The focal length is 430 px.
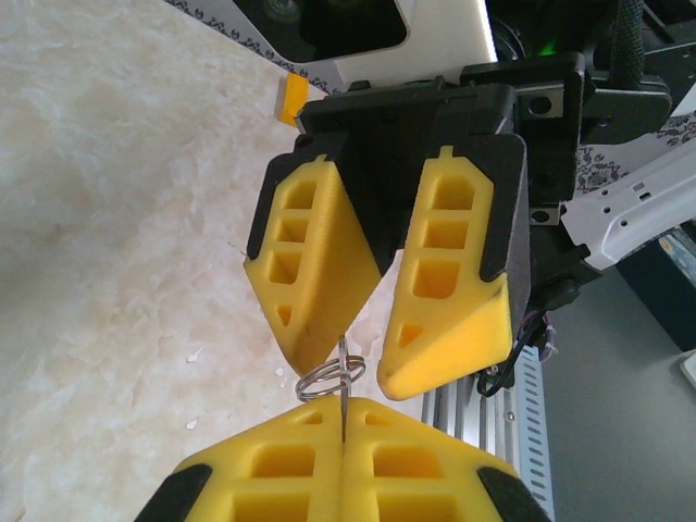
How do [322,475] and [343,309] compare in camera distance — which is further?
[343,309]

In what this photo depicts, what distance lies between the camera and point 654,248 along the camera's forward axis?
2.128 ft

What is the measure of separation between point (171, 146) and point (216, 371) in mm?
245

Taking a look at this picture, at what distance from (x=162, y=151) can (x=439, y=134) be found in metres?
0.39

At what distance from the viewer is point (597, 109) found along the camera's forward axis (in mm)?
188

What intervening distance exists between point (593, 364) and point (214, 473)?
2.001 ft

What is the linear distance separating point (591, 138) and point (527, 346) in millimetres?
370

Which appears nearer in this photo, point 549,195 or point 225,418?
point 549,195

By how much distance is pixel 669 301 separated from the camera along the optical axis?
0.65m

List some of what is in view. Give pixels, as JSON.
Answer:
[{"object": "key ring", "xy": [323, 376]}]

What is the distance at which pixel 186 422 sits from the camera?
1.036 feet

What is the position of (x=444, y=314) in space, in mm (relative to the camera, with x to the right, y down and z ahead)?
(24, 12, 100)

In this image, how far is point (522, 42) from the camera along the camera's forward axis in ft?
0.58

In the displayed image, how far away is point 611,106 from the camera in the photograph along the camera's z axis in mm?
186

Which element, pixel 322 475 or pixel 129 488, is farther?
pixel 129 488

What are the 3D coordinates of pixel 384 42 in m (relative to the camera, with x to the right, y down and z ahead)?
(0.013, -0.065, 0.124)

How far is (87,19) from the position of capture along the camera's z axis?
0.49 m

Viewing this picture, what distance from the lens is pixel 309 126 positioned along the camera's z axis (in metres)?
0.15
